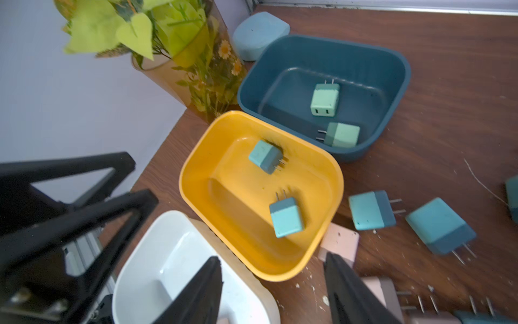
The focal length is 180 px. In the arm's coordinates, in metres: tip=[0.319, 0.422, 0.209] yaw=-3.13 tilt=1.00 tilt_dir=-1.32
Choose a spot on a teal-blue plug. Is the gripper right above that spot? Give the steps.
Teal-blue plug: at (285, 212)
Going straight down, the gripper lands at: (314, 267)
Gap right in the picture ~ -0.029 m
Gap up in the picture ~ 0.065 m
Picture right, in the arm's axes = (cos(yaw), sin(yaw)) = (cos(-3.13), sin(-3.13)) = (-1.000, -0.012)
Picture up, in the arm's axes = (-sin(yaw), cos(yaw)) = (0.012, -1.000)
Move = gap right * picture right + gap up * picture up = -0.029 * (-1.000, -0.012) + 0.065 * (0.012, -1.000) = (0.030, -0.065) m
New position = tip + move = (0.319, 0.422) + (0.030, -0.065) = (0.349, 0.357) m
Length of the move = sqrt(0.030**2 + (-0.065)**2) = 0.072 m
Lined up (within 0.02 m)? 0.072 >= 0.02, so no
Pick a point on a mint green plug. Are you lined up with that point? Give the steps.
Mint green plug: at (324, 101)
Going straight down, the gripper lands at: (314, 267)
Gap right in the picture ~ 0.049 m
Gap up in the picture ~ 0.228 m
Picture right, in the arm's axes = (cos(yaw), sin(yaw)) = (cos(-3.13), sin(-3.13)) = (-1.000, -0.012)
Picture up, in the arm's axes = (-sin(yaw), cos(yaw)) = (0.012, -1.000)
Move = gap right * picture right + gap up * picture up = 0.049 * (-1.000, -0.012) + 0.228 * (0.012, -1.000) = (-0.046, -0.229) m
New position = tip + move = (0.319, 0.422) + (-0.046, -0.229) = (0.273, 0.193) m
Length of the move = sqrt((-0.046)**2 + (-0.229)**2) = 0.234 m
Lined up (within 0.02 m)? 0.234 >= 0.02, so no
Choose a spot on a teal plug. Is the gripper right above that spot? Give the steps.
Teal plug: at (342, 134)
Going straight down, the gripper lands at: (314, 267)
Gap right in the picture ~ 0.067 m
Gap up in the picture ~ 0.170 m
Picture right, in the arm's axes = (cos(yaw), sin(yaw)) = (cos(-3.13), sin(-3.13)) = (-1.000, -0.012)
Picture up, in the arm's axes = (-sin(yaw), cos(yaw)) = (0.012, -1.000)
Move = gap right * picture right + gap up * picture up = 0.067 * (-1.000, -0.012) + 0.170 * (0.012, -1.000) = (-0.065, -0.171) m
New position = tip + move = (0.319, 0.422) + (-0.065, -0.171) = (0.254, 0.251) m
Length of the move = sqrt((-0.065)**2 + (-0.171)**2) = 0.183 m
Lined up (within 0.02 m)? 0.183 >= 0.02, so no
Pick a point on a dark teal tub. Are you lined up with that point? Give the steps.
Dark teal tub: at (301, 61)
Going straight down, the gripper lands at: (314, 267)
Gap right in the picture ~ 0.020 m (as if seen from straight overhead; perspective puts the point's pixel left of the landing spot)
Gap up in the picture ~ 0.333 m
Picture right, in the arm's axes = (cos(yaw), sin(yaw)) = (cos(-3.13), sin(-3.13)) = (-1.000, -0.012)
Picture up, in the arm's axes = (-sin(yaw), cos(yaw)) = (0.012, -1.000)
Move = gap right * picture right + gap up * picture up = 0.020 * (-1.000, -0.012) + 0.333 * (0.012, -1.000) = (-0.016, -0.333) m
New position = tip + move = (0.319, 0.422) + (-0.016, -0.333) = (0.303, 0.089) m
Length of the move = sqrt((-0.016)**2 + (-0.333)**2) = 0.333 m
Lined up (within 0.02 m)? 0.333 >= 0.02, so no
